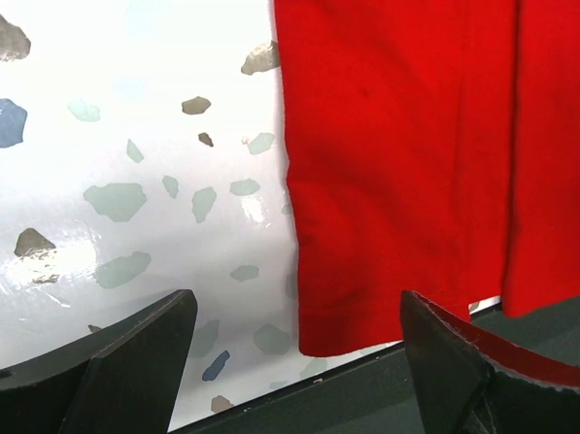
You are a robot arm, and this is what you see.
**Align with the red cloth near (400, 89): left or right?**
right

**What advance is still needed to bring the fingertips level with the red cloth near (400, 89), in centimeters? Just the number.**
7.3

